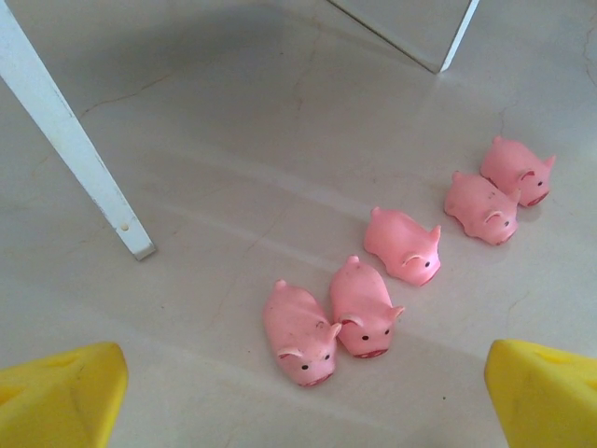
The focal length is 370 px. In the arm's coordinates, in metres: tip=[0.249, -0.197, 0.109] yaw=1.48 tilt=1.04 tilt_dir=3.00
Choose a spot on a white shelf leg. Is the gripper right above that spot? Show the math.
White shelf leg: pixel (23, 72)
Going straight down, the gripper lands at: (287, 409)
Offset right in the image ≈ -0.086 m
Offset up in the image ≈ 0.076 m
Image right, in the arm's axes = (cos(yaw), sin(yaw)) = (cos(1.48), sin(1.48)) = (0.091, 0.996)
Image up, in the arm's axes = (-sin(yaw), cos(yaw)) = (-0.996, 0.091)
Move = offset right × image right + offset up × image up = -0.086 × (0.091, 0.996) + 0.076 × (-0.996, 0.091) = (-0.084, -0.079) m
Target = tip + move = (0.249, -0.197) + (-0.084, -0.079) = (0.165, -0.276) m
Length of the move = √((-0.084)² + (-0.079)²) = 0.115 m
Lined up (within 0.02 m)? 0.115 ≥ 0.02, so no
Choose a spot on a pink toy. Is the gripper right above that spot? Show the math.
Pink toy: pixel (510, 165)
Going straight down, the gripper lands at: (287, 409)
Offset right in the image ≈ 0.142 m
Offset up in the image ≈ 0.139 m
Image right, in the arm's axes = (cos(yaw), sin(yaw)) = (cos(1.48), sin(1.48)) = (0.091, 0.996)
Image up, in the arm's axes = (-sin(yaw), cos(yaw)) = (-0.996, 0.091)
Move = offset right × image right + offset up × image up = 0.142 × (0.091, 0.996) + 0.139 × (-0.996, 0.091) = (-0.126, 0.154) m
Target = tip + move = (0.249, -0.197) + (-0.126, 0.154) = (0.123, -0.043) m
Length of the move = √((-0.126)² + 0.154²) = 0.199 m
Lined up (within 0.02 m)? 0.199 ≥ 0.02, so no
